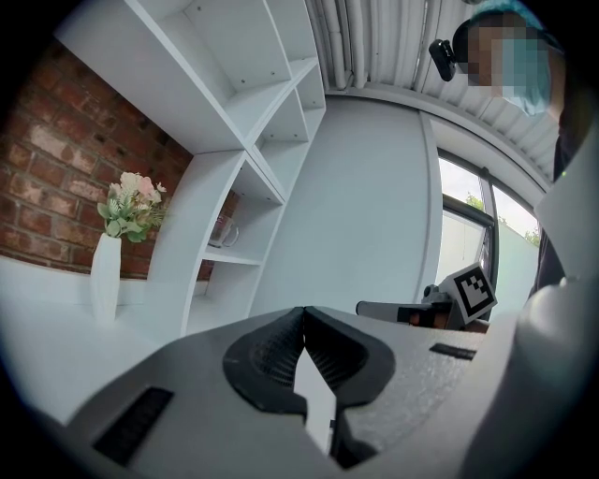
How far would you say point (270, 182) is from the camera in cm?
42.7

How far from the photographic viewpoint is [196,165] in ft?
1.083

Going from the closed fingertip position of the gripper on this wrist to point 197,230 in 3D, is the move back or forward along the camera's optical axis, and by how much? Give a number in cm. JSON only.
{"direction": "forward", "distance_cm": 15.7}

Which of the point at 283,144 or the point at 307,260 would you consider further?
the point at 307,260

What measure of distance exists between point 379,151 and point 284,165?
78.3 centimetres

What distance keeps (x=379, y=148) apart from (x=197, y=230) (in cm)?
121.3

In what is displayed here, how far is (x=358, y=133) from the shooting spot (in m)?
0.949

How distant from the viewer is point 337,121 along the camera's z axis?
3.382ft

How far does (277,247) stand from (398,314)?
78.3 centimetres

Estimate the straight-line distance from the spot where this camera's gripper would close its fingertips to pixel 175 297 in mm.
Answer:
333

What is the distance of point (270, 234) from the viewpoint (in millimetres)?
525

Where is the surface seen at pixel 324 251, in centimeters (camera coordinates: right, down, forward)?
(13.4, 7.5, 80.6)

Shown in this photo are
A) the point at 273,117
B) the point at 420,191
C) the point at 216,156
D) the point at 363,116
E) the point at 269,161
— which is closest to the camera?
the point at 216,156

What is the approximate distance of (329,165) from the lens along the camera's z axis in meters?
0.931

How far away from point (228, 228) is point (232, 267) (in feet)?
0.665

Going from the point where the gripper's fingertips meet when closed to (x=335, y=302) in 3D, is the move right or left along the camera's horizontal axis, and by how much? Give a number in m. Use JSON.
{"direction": "right", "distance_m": 0.182}

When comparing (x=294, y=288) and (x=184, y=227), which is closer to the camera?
(x=184, y=227)

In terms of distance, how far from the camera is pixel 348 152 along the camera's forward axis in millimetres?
924

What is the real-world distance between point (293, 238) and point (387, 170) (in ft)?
2.581

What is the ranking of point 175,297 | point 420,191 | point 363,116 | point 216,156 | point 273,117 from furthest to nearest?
1. point 363,116
2. point 420,191
3. point 273,117
4. point 216,156
5. point 175,297

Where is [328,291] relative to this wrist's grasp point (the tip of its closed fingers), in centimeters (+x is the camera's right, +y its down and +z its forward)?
(14.2, 24.4, 64.2)

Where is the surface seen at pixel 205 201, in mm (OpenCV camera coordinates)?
(-217, -84, 280)

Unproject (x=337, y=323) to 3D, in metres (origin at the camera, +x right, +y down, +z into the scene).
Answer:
(0.022, 0.052, 0.078)

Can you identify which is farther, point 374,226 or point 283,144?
point 374,226

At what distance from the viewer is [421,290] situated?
0.624 metres

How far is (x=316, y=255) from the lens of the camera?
0.811 meters

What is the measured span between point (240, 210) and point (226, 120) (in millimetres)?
413
